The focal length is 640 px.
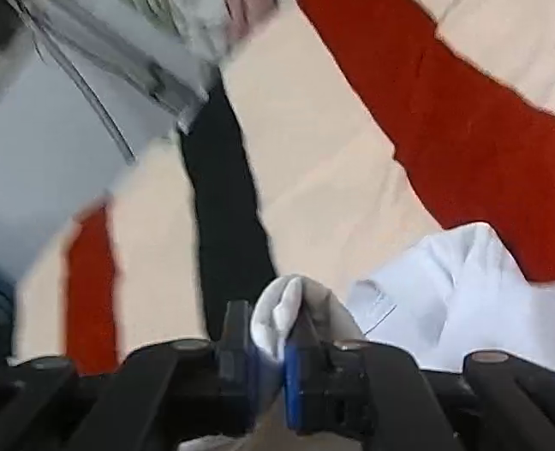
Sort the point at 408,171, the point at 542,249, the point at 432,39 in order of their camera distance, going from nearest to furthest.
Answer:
the point at 542,249 < the point at 408,171 < the point at 432,39

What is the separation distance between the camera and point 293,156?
0.50 m

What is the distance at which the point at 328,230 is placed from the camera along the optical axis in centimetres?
40.7

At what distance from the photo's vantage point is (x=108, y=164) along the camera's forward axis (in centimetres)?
186.2

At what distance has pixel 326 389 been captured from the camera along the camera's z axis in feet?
0.32

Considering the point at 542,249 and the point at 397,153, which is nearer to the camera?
the point at 542,249

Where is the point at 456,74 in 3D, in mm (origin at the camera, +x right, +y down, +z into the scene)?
(120, -99, 405)

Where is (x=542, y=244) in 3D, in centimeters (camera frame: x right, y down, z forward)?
(12.4, 1.1, 28.1)

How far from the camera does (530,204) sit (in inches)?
11.77

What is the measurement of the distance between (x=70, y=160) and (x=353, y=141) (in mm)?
1558

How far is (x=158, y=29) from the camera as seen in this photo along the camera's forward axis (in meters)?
1.55

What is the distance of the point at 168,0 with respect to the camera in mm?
1390

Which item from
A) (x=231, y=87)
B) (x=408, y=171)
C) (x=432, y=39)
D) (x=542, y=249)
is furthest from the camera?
(x=231, y=87)

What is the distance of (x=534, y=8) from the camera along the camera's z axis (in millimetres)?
383

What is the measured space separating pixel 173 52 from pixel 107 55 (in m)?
0.20

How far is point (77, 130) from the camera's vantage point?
5.919 feet

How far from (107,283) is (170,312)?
0.481ft

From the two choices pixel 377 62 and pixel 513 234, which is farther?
pixel 377 62

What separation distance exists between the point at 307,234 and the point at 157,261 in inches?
8.92

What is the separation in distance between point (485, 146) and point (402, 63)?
0.13 meters

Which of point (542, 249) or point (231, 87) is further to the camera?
point (231, 87)

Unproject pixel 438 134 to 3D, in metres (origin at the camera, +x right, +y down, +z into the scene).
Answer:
(0.100, -0.055, 0.384)

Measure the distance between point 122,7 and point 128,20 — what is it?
0.04m
